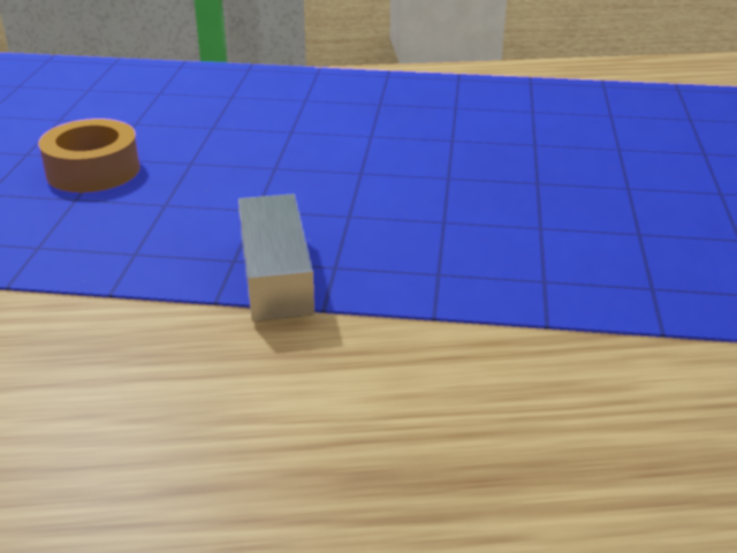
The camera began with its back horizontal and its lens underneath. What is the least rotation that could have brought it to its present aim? Roughly 57°
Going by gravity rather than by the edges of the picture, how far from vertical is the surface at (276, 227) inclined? Roughly 90°
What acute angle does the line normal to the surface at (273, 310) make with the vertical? Roughly 90°
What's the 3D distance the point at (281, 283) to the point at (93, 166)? Roughly 0.150 meters
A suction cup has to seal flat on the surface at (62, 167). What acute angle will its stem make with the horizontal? Roughly 0°
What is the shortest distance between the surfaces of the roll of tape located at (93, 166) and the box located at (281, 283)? Roughly 0.087 meters
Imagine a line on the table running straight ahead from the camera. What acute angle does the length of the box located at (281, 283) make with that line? Roughly 10°
